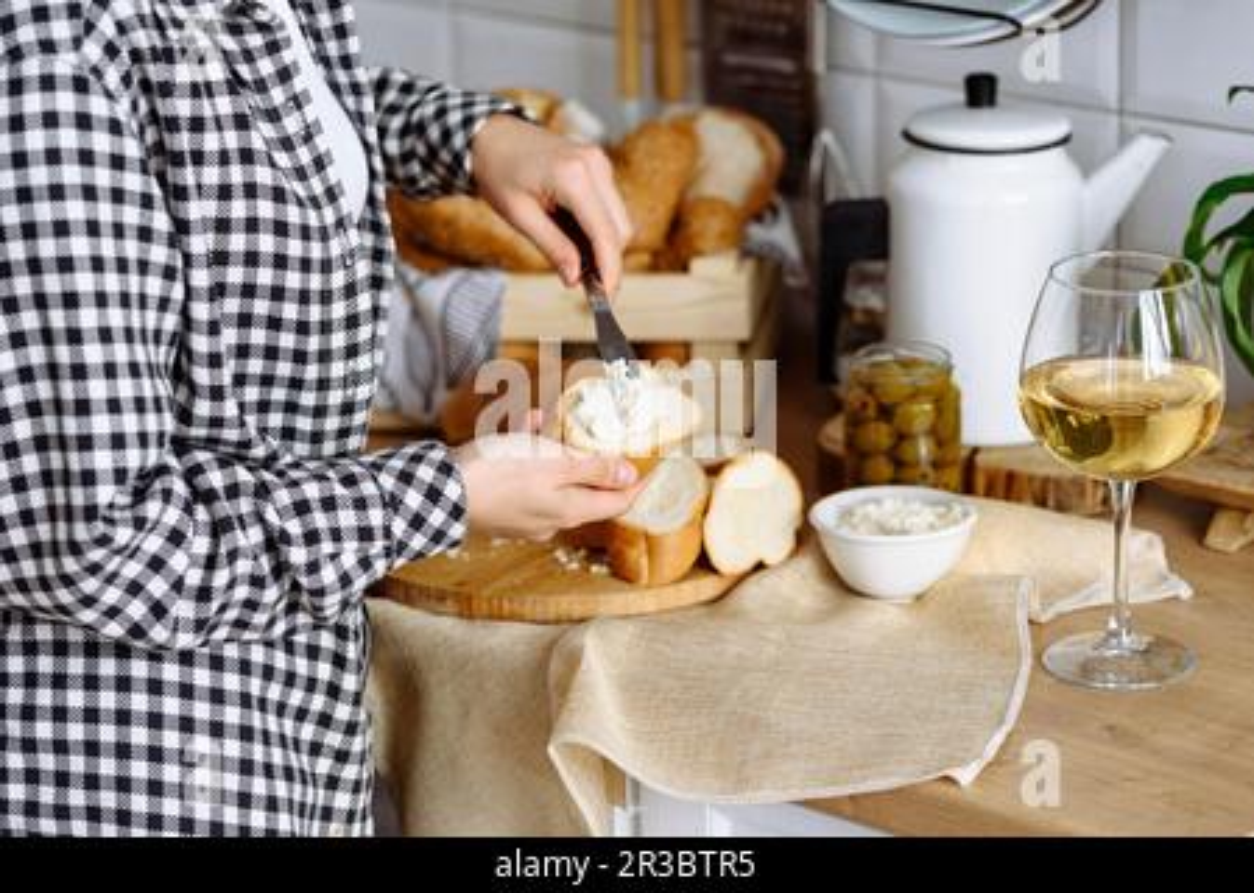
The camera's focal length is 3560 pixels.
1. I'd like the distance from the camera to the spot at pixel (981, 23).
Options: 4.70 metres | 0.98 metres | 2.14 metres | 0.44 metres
2.14 metres
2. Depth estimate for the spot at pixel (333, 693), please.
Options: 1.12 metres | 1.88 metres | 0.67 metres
1.88 metres
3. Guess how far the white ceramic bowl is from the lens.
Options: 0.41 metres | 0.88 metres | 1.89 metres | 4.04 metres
1.89 metres
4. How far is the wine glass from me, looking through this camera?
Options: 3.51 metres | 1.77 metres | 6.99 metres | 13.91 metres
1.77 metres
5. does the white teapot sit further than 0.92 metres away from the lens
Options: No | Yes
Yes
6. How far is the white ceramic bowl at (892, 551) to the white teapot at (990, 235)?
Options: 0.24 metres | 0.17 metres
0.24 metres
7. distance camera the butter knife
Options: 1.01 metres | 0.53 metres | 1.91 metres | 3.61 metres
1.91 metres
